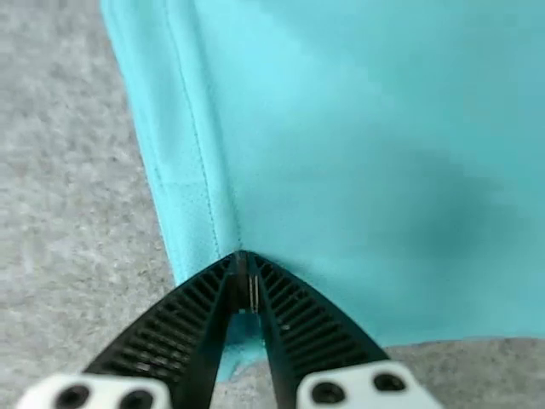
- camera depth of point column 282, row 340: 9 centimeters
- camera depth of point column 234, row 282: 12 centimeters
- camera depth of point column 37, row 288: 14 centimeters
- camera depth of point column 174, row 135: 12 centimeters
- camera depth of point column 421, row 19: 11 centimeters
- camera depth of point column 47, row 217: 13 centimeters
